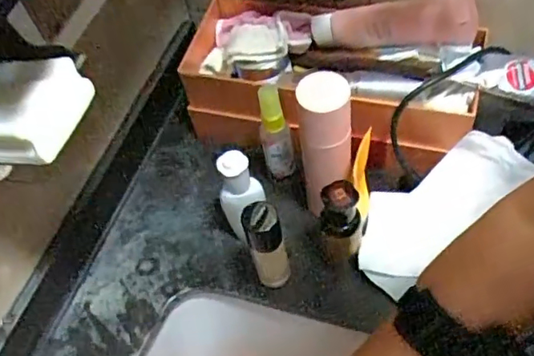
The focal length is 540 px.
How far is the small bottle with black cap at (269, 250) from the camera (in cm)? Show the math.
Opposite edges: (255, 201), (278, 288)
Physical size ≈ 8.7 cm
Apparent size = sqrt((278 - 255)^2 + (288 - 201)^2) = 90 px
Depth = focal length * physical size / apparent size = 540 * 8.7 / 90 = 52.2 cm
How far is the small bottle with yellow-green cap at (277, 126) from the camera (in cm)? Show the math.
Opposite edges: (264, 84), (284, 179)
Physical size ≈ 10.3 cm
Apparent size = sqrt((284 - 264)^2 + (179 - 84)^2) = 97 px
Depth = focal length * physical size / apparent size = 540 * 10.3 / 97 = 57.3 cm
